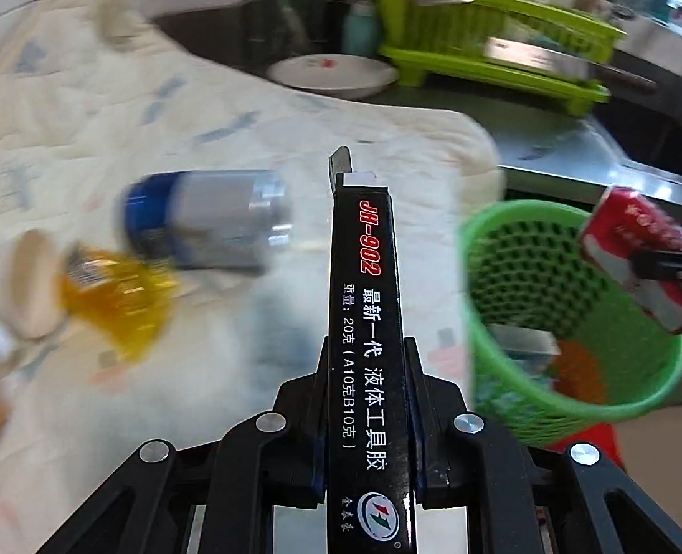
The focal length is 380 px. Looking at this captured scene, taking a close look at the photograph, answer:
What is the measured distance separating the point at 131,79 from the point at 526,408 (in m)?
0.552

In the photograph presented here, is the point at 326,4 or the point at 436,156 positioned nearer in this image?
the point at 436,156

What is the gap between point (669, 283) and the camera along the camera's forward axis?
17.0 cm

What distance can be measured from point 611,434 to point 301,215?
542 millimetres

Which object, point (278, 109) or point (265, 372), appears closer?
point (265, 372)

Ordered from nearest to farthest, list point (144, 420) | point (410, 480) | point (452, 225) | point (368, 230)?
point (410, 480) < point (368, 230) < point (144, 420) < point (452, 225)

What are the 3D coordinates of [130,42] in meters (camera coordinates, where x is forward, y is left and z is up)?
(0.375, 0.282, 0.296)

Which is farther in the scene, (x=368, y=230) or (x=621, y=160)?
(x=621, y=160)

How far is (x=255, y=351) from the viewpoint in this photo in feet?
0.730

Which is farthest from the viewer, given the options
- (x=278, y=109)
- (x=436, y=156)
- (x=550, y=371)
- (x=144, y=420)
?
(x=550, y=371)

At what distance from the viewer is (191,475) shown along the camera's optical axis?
0.226 ft

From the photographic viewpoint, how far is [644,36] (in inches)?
22.65

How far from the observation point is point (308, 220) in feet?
0.992

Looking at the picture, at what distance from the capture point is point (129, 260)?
22.5cm

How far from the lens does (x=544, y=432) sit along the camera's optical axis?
0.970ft

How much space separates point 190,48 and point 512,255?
657 millimetres

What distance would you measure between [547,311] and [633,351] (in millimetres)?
151

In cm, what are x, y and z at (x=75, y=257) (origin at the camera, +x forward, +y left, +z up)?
(20.1, 16.9, 0.9)

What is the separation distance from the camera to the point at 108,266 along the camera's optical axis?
210 millimetres

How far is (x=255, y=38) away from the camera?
0.607 m

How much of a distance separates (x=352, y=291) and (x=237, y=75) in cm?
44.5

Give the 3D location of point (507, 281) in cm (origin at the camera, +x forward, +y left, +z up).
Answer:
(46.1, -21.2, -0.8)

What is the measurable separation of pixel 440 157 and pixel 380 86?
192 mm
